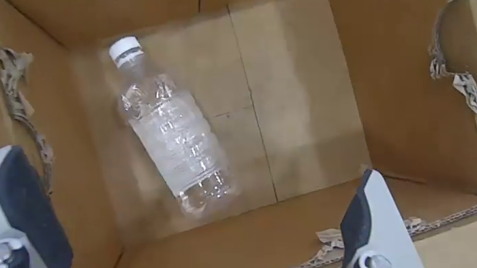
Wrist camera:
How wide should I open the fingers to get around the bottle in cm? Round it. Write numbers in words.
Six centimetres
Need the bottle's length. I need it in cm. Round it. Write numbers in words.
Eighteen centimetres
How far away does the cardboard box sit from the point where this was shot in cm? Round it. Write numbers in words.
Thirty-two centimetres
